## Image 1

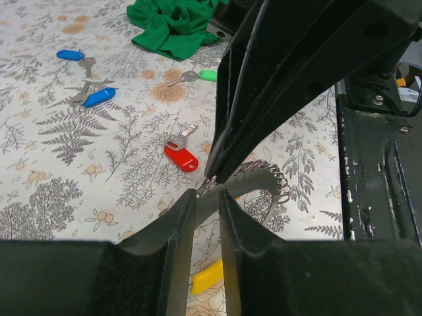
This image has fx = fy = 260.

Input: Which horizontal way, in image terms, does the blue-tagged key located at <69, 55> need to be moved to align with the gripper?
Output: right
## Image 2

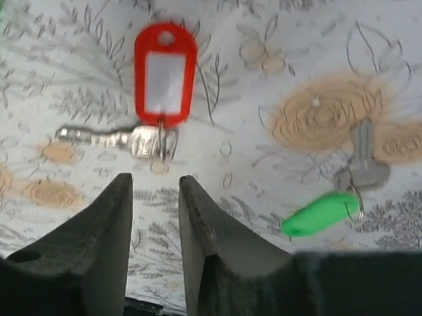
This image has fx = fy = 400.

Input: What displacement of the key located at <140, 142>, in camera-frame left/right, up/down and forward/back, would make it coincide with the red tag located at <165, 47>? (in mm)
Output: right 10 millimeters, up 34 millimeters, back 40 millimeters
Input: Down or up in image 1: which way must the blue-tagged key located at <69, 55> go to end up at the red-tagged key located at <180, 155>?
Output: down
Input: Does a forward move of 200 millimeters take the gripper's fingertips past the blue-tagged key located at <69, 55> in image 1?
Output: no
